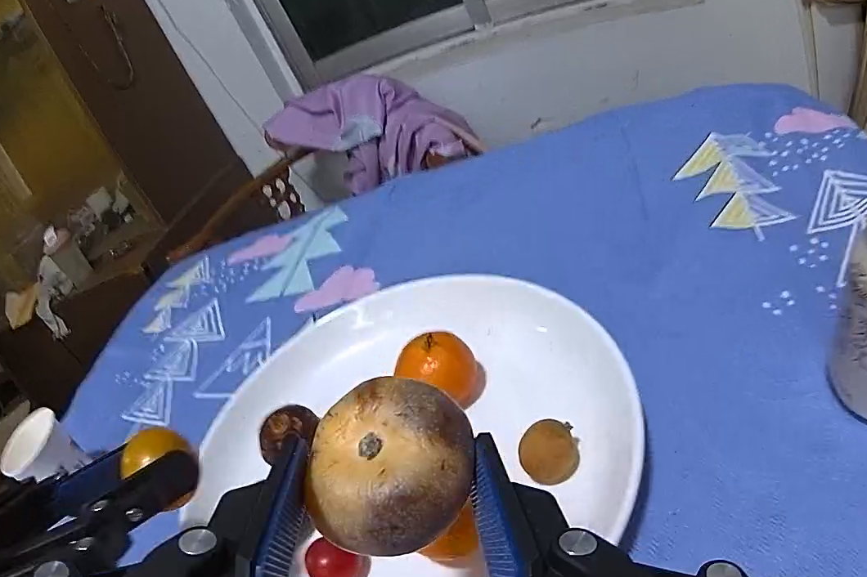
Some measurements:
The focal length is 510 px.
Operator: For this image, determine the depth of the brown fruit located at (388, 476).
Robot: 103mm
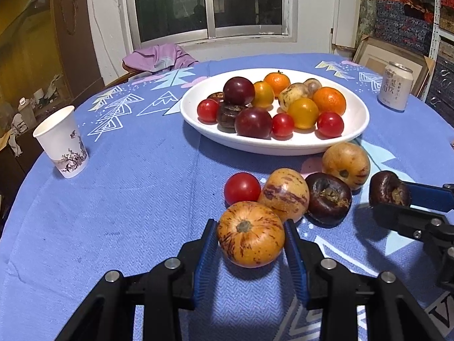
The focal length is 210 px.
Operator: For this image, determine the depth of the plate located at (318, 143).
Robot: 171mm
